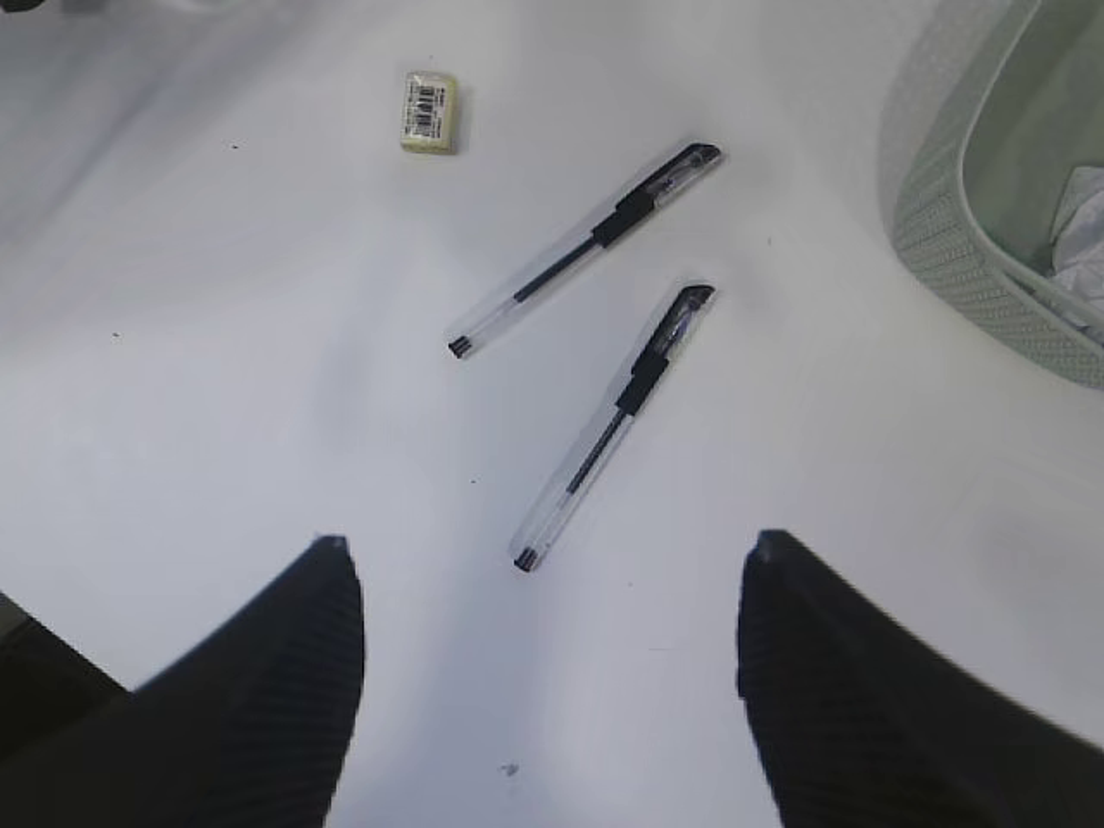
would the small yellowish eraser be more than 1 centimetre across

Yes.

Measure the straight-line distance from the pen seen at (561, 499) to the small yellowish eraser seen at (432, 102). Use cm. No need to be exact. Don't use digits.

Nineteen centimetres.

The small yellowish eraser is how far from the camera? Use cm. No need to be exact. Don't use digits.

Thirty-eight centimetres.

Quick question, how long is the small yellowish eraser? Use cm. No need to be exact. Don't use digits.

Four centimetres.

